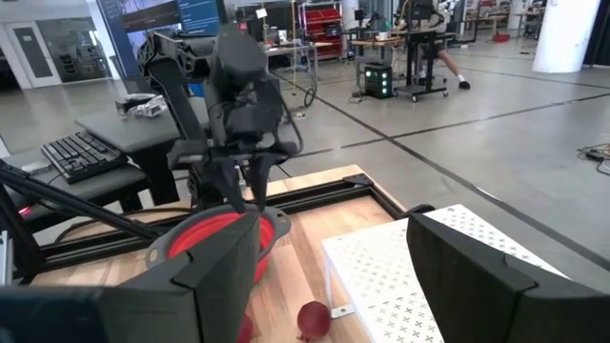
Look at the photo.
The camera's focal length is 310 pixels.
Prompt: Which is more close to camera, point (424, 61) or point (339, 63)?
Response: point (424, 61)

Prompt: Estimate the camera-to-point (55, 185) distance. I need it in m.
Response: 0.81 meters

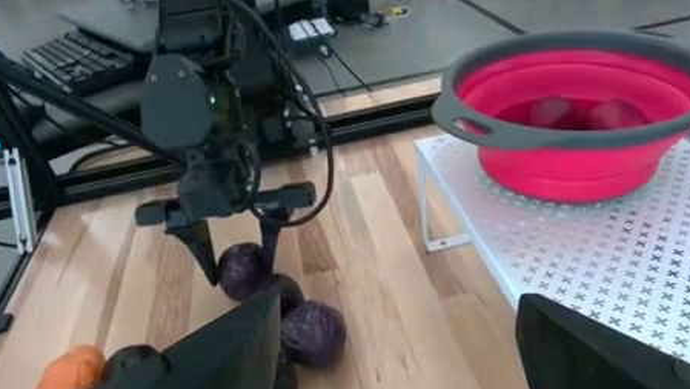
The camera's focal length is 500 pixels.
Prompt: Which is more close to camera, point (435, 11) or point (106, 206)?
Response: point (106, 206)

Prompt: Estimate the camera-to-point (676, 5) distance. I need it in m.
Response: 3.58 meters

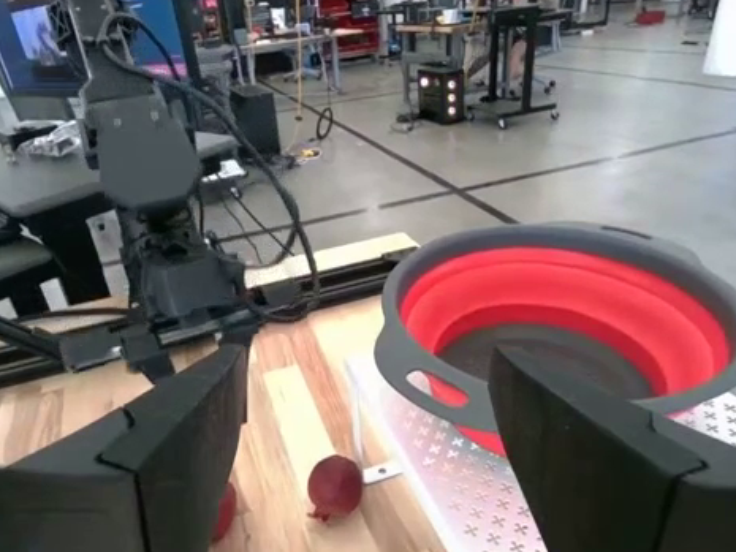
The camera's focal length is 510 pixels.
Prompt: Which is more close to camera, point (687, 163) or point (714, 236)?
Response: point (714, 236)

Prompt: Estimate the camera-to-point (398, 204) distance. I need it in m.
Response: 3.28 meters

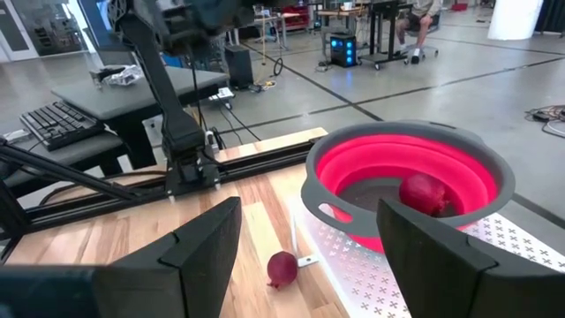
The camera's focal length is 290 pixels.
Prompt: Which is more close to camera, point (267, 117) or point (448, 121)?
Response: point (448, 121)

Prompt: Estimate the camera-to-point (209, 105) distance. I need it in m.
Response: 3.80 meters

